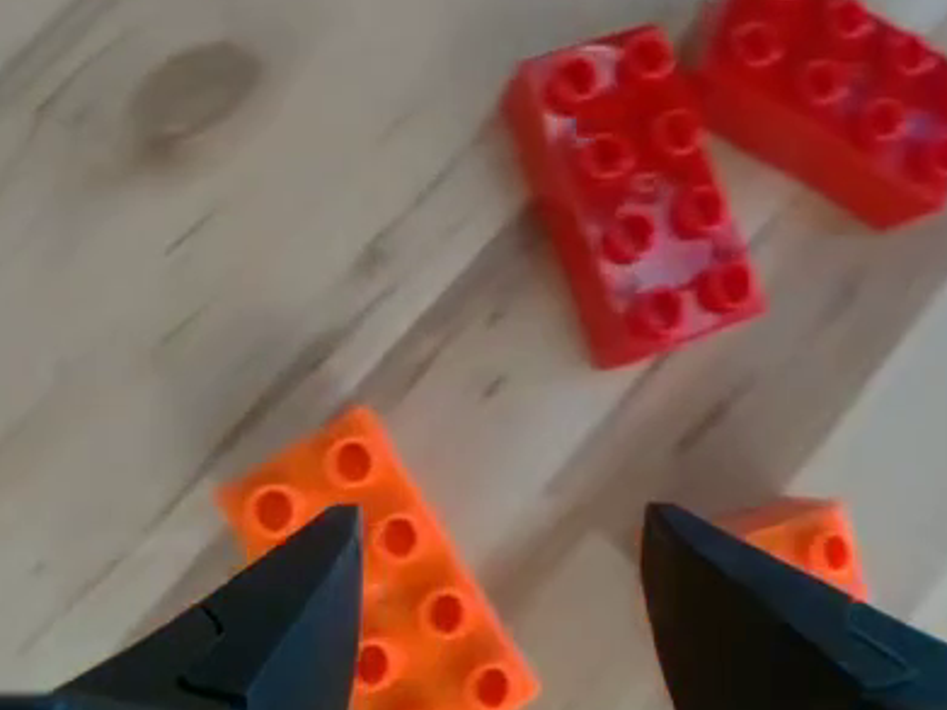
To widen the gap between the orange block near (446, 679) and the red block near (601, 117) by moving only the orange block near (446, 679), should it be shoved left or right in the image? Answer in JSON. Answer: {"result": "left"}
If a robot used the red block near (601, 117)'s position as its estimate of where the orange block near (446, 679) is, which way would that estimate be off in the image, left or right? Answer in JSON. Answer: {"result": "right"}
